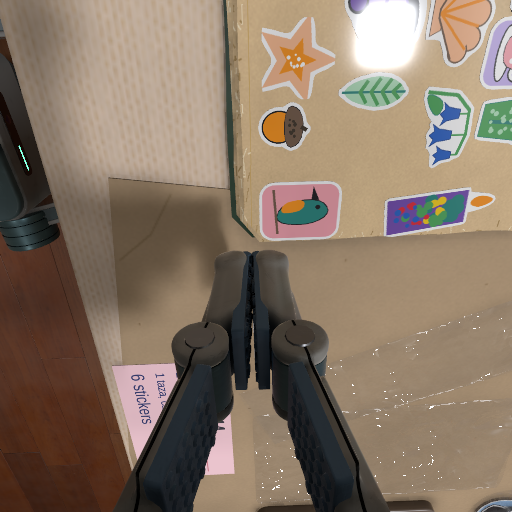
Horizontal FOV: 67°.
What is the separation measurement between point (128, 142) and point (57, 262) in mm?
1021

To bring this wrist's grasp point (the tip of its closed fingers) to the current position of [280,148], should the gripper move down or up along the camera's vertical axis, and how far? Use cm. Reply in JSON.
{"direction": "up", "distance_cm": 6.6}

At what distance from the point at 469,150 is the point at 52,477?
1912mm

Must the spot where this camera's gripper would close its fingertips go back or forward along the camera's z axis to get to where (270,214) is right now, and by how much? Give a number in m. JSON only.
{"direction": "forward", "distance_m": 0.063}

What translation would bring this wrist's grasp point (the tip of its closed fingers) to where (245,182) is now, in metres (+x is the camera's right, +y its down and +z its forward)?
(-0.004, -0.052, 0.054)

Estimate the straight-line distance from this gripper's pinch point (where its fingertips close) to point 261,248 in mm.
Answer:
83

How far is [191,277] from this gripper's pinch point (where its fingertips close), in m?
0.095

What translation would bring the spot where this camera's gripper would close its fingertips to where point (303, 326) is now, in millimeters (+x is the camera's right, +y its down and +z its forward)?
(14, 3, -33)

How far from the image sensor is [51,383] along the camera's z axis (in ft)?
4.272

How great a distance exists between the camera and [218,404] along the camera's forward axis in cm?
10.4

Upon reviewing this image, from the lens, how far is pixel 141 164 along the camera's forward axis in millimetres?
191

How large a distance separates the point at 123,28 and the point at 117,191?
73 millimetres

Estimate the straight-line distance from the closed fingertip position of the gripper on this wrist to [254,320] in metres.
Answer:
0.026

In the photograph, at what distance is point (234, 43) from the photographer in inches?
6.36

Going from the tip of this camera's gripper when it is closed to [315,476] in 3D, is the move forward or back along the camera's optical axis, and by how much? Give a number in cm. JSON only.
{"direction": "back", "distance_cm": 5.7}

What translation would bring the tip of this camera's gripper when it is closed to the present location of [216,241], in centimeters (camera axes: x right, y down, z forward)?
(-2.1, -2.3, 7.7)

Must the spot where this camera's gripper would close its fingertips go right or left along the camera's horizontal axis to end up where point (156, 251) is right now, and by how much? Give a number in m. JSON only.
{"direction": "left", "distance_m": 0.054}

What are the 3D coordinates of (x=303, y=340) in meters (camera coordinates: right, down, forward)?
(0.012, 0.021, 0.097)

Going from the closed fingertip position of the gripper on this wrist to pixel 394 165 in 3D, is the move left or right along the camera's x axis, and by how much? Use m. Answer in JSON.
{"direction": "right", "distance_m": 0.069}

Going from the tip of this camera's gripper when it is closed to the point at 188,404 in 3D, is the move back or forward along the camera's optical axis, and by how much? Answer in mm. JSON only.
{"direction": "back", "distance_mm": 52}
